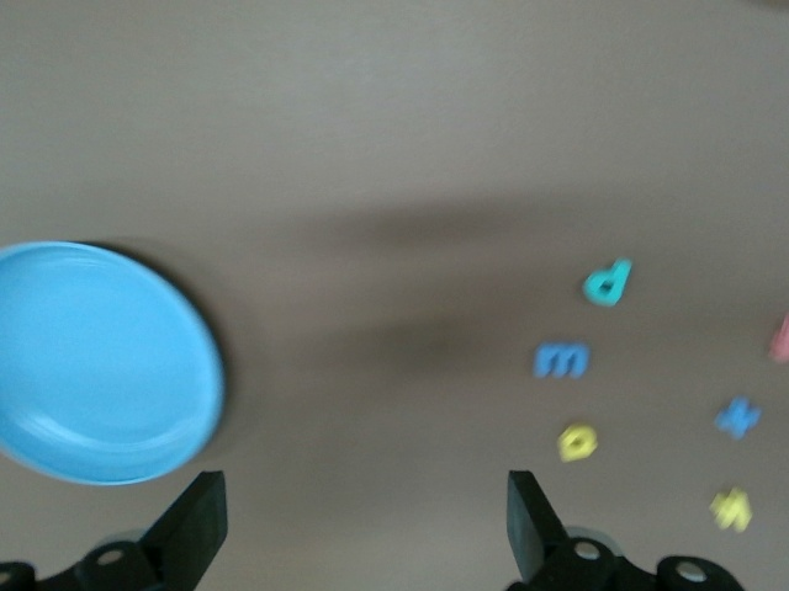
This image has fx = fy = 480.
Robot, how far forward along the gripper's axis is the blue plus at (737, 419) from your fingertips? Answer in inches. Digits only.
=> 8.5
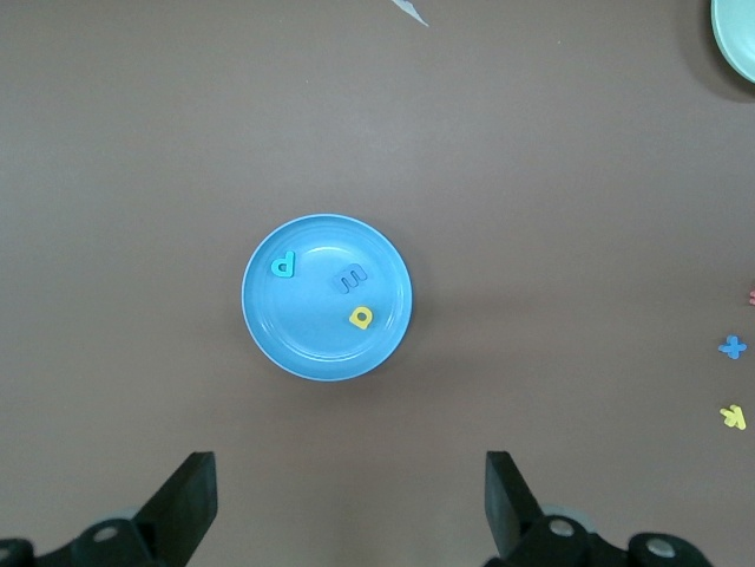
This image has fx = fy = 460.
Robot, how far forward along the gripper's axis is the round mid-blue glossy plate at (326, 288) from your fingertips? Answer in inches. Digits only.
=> 15.3
